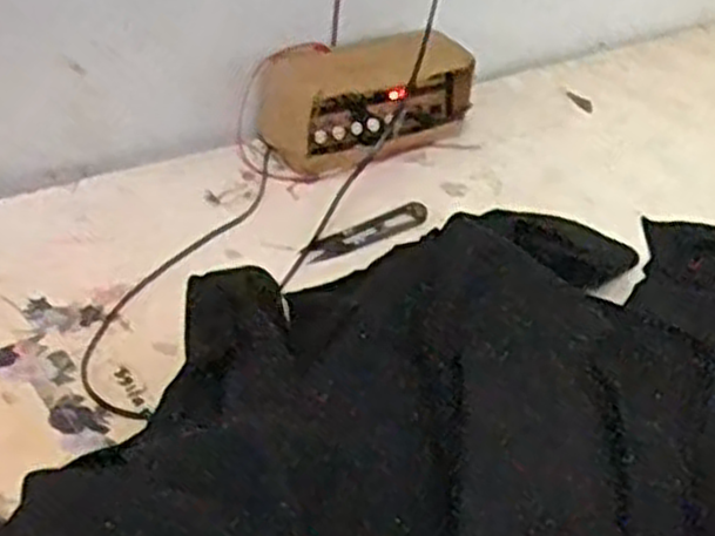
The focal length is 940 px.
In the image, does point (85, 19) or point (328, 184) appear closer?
point (85, 19)

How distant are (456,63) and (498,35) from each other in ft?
0.514

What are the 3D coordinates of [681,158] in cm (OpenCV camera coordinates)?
(30.8, -10.3, 88.5)

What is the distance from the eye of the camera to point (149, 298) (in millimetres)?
646

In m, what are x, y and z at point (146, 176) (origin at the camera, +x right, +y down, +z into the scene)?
(-0.169, -0.073, 0.768)

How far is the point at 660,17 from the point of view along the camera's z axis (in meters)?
1.104

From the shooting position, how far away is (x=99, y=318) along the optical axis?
2.069ft

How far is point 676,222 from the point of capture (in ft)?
2.588

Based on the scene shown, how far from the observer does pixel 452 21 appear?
0.920 meters

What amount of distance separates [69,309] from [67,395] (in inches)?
2.92

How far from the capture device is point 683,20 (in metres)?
1.132

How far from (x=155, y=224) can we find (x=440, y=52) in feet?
0.978

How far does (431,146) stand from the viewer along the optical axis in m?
0.833

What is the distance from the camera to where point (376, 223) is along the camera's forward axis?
0.746 meters

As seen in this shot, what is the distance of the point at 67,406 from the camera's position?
1.880ft

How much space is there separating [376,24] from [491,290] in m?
0.365

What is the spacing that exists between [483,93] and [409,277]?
391 mm

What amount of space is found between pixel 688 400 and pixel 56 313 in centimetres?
40.0

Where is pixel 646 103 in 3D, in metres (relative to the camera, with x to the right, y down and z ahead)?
(0.294, -0.167, 0.952)
